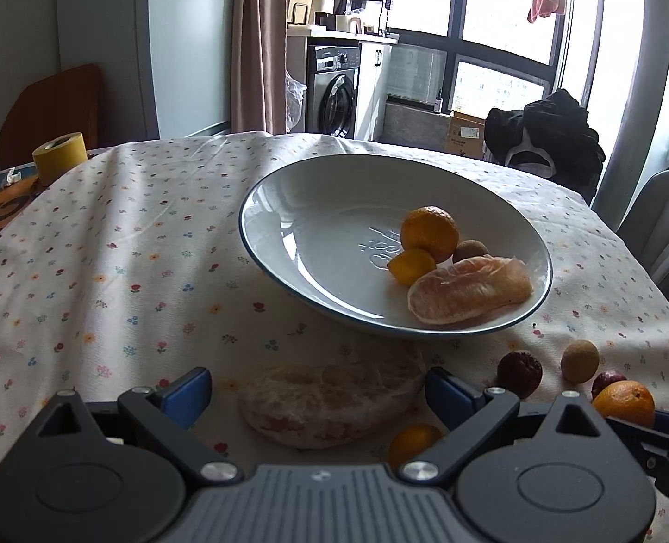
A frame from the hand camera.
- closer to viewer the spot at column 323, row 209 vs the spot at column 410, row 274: the spot at column 410, row 274
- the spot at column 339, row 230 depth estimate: 249 mm
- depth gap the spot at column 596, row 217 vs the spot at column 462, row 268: 180 mm
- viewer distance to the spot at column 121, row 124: 792 mm
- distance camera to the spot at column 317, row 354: 172 mm
